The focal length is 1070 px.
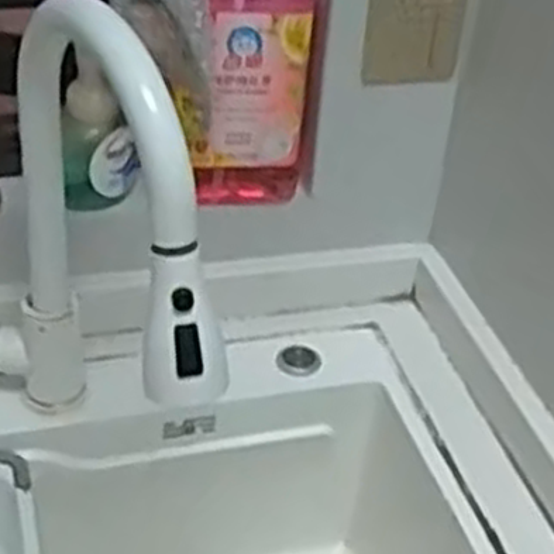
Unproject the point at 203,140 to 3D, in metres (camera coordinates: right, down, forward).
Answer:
(-0.061, -0.115, 0.901)

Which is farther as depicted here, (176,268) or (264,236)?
(264,236)

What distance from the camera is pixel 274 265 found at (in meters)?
1.00

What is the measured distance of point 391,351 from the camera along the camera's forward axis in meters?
0.98

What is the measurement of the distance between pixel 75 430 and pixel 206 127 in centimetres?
27.4

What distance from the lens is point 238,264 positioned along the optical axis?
0.98 metres

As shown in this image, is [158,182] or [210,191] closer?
[158,182]

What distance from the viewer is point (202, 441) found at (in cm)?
94.6

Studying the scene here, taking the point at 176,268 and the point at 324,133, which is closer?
the point at 176,268

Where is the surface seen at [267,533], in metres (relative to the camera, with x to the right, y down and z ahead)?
(-0.009, 0.247, 1.037)

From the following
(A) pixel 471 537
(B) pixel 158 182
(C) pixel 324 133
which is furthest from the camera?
(C) pixel 324 133

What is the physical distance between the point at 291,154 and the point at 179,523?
14.39 inches

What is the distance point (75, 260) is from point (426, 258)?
0.33 meters

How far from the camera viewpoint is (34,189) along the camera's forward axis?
79.5 cm

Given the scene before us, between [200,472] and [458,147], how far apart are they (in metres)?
0.39

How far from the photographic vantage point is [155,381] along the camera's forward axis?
0.64 metres

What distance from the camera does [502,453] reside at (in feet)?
2.92

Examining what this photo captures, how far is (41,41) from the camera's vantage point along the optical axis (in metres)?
0.69

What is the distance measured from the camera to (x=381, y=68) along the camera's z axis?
91.2 cm

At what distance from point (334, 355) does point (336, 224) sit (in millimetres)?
123

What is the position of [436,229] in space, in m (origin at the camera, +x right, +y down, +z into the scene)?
(0.153, -0.046, 1.026)

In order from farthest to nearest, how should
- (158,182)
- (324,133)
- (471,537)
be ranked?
(324,133) > (471,537) > (158,182)

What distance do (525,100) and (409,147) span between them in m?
0.11
